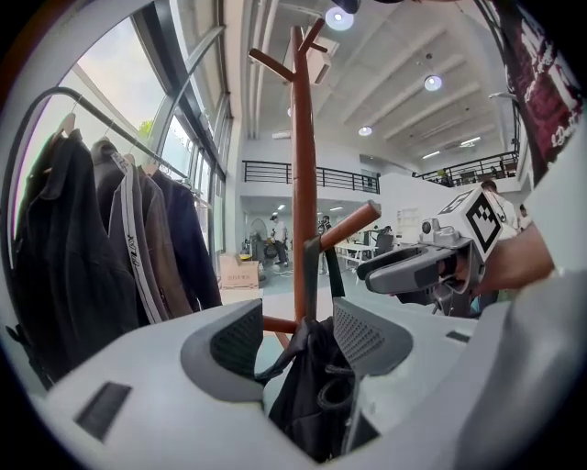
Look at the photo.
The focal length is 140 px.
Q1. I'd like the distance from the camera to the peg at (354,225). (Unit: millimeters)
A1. 110 mm

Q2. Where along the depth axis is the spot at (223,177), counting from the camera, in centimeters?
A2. 303.7 cm

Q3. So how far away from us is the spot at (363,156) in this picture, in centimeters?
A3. 520.7 cm

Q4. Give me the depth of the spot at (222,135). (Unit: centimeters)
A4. 285.8 cm

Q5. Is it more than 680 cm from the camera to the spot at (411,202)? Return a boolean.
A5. False

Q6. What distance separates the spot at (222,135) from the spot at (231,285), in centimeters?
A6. 356.4 cm

